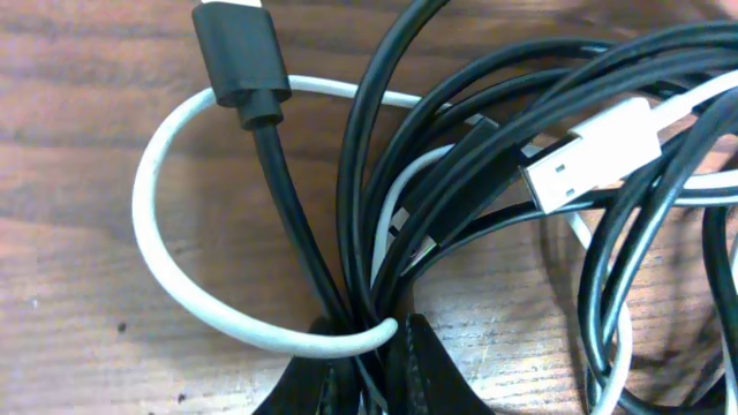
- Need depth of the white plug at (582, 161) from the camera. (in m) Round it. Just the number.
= 0.07
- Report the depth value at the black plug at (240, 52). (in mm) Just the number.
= 64
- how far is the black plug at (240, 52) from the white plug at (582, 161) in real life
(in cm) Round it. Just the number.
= 6
